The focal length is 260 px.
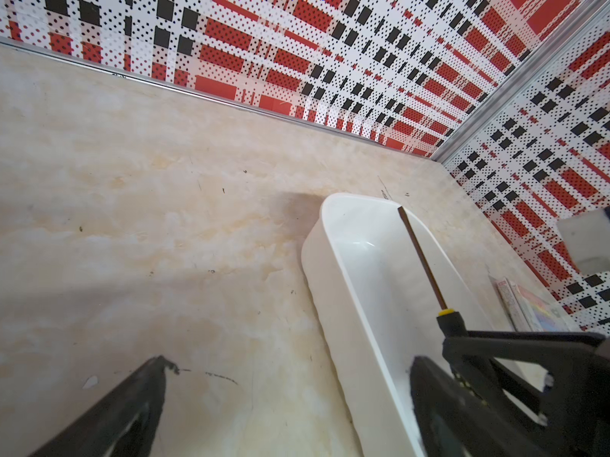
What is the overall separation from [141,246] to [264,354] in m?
0.135

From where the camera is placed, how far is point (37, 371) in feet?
0.454

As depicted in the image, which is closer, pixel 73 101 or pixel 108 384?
pixel 108 384

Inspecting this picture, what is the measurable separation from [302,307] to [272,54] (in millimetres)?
387

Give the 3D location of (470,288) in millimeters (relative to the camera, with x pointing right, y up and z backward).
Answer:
(258, -88, -425)

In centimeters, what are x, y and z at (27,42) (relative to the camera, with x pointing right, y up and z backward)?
(-33.2, 20.8, -27.8)

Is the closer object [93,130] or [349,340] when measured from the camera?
[349,340]

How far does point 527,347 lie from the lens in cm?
17.3

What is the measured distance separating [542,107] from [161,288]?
0.879 m

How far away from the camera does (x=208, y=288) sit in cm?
21.7

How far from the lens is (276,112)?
50.5 centimetres

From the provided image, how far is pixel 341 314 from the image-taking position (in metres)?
0.215

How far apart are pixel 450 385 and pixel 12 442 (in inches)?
8.07

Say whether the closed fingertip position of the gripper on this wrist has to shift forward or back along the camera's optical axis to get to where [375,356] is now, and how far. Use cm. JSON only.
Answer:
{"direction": "forward", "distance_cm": 8.4}

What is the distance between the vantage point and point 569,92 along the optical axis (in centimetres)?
61.8

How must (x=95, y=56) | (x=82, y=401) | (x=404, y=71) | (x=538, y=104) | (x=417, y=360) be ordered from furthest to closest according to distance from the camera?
1. (x=538, y=104)
2. (x=404, y=71)
3. (x=95, y=56)
4. (x=82, y=401)
5. (x=417, y=360)

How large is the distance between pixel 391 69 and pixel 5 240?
0.623 m

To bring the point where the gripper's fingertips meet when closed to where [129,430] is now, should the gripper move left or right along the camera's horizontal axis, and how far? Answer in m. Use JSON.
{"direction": "left", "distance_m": 0.045}

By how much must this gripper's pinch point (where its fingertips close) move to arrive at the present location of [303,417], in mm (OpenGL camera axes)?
(6, -85, -102)

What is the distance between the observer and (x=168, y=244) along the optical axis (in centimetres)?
22.3

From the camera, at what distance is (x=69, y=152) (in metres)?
0.228

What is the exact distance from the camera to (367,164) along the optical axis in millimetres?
527

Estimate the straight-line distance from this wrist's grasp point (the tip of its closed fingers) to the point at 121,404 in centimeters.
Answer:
5.1

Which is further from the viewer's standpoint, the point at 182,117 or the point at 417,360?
the point at 182,117

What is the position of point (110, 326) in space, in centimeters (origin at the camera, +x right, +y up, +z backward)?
(-13.5, -6.4, -16.8)

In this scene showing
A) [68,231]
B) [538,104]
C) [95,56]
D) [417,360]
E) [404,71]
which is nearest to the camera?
[417,360]

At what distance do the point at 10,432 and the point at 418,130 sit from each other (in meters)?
0.821
